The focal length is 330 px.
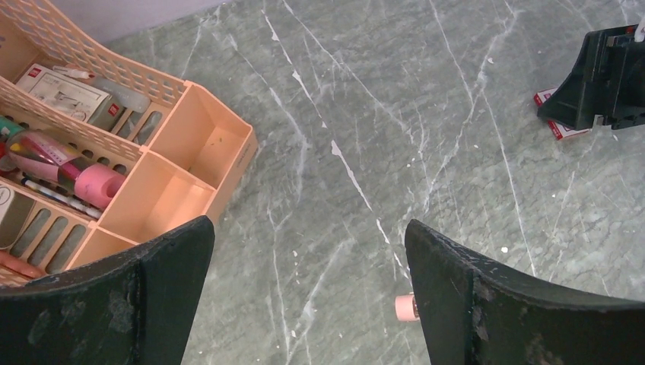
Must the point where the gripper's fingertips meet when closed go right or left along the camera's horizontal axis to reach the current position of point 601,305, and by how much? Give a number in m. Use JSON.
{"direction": "right", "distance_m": 0.046}

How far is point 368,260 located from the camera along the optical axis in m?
0.366

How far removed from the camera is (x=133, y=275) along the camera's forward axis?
8.6 cm

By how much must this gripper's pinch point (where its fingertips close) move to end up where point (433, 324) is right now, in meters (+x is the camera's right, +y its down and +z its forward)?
(0.044, 0.030, -0.039)

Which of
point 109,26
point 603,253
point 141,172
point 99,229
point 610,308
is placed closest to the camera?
point 610,308

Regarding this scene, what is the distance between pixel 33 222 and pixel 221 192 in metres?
0.220

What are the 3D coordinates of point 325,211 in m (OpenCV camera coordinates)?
(0.004, 0.032, 0.383)

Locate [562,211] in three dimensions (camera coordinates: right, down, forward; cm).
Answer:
(28.9, 3.3, 39.0)

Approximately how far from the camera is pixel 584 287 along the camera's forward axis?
0.362 m

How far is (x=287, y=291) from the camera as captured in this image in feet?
1.160

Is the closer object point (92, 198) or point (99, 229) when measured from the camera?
point (99, 229)

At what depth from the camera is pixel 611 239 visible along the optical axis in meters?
0.380

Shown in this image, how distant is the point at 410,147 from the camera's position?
1.356ft

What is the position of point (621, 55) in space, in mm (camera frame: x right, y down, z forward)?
(289, -124, 314)

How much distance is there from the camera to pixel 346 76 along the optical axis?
1.462 feet

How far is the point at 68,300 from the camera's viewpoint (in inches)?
2.50

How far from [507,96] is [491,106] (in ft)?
0.100

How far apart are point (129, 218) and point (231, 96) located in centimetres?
20.0

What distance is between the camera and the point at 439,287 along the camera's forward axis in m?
0.105

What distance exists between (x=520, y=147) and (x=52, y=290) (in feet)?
1.549

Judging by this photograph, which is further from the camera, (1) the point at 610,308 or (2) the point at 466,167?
(2) the point at 466,167

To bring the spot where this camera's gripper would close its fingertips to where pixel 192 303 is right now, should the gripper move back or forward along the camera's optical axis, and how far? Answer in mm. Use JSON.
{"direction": "back", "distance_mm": 25}

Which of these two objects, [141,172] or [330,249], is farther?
[330,249]

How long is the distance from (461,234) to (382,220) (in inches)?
3.61

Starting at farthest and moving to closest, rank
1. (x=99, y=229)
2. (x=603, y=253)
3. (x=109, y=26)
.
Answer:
1. (x=109, y=26)
2. (x=603, y=253)
3. (x=99, y=229)

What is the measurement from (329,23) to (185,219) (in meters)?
0.338

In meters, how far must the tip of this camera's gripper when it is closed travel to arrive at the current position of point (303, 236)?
0.228
